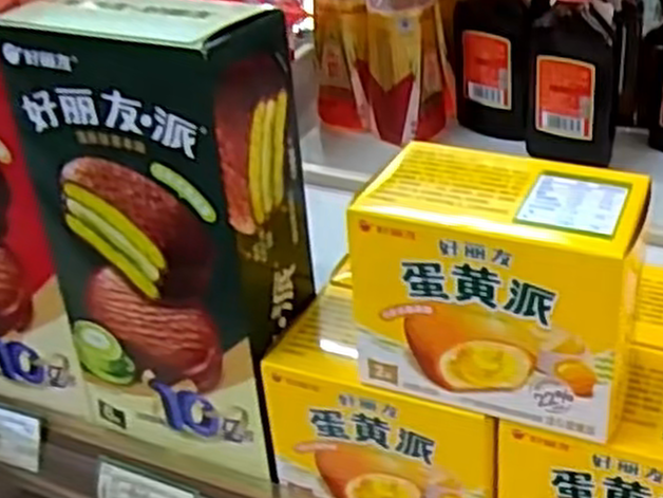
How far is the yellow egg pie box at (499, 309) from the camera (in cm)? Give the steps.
Edge pixels: (348, 262), (636, 305)
True size ≈ 11.9 cm
Size in pixels = √((636 - 348)² + (305 - 262)²) = 291 px
Focal length ≈ 840 px
Distance from the camera = focal length · true size / size in pixels = 840 · 11.9 / 291 = 34.4 cm
